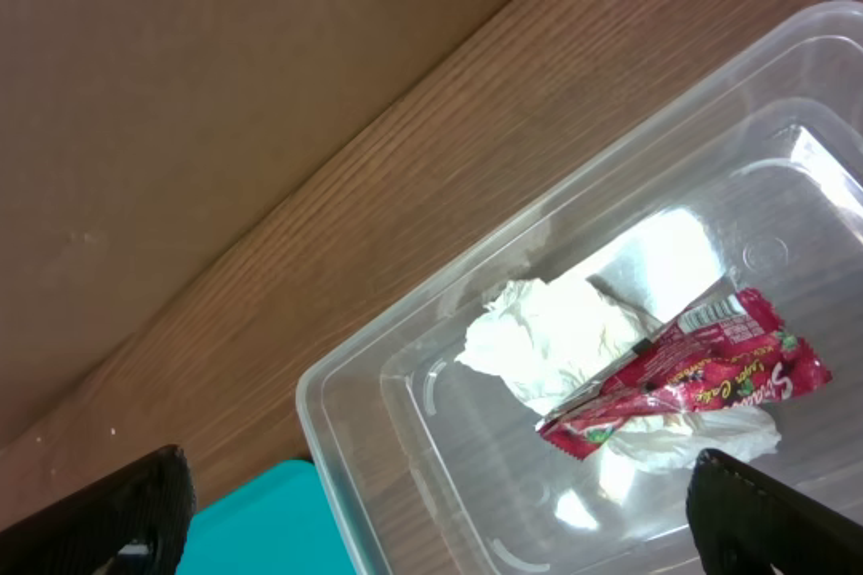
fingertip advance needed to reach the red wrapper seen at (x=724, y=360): 14.0 cm
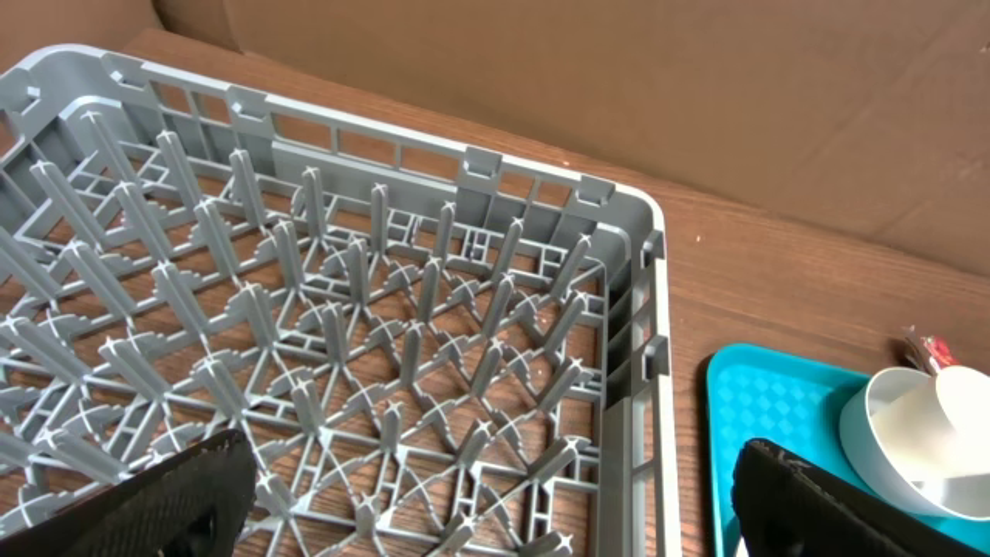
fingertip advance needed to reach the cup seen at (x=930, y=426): 21.5 cm
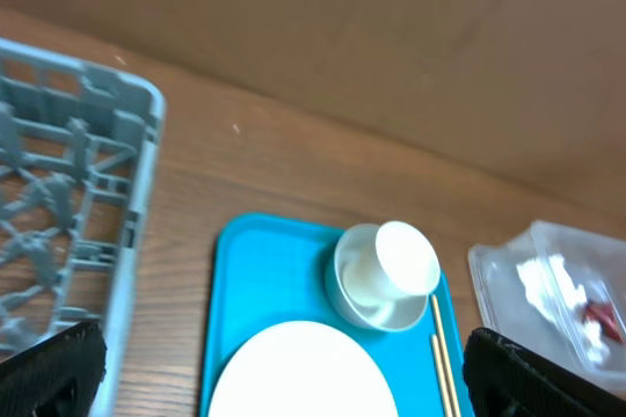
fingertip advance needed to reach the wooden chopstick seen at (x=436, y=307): 30.0 cm
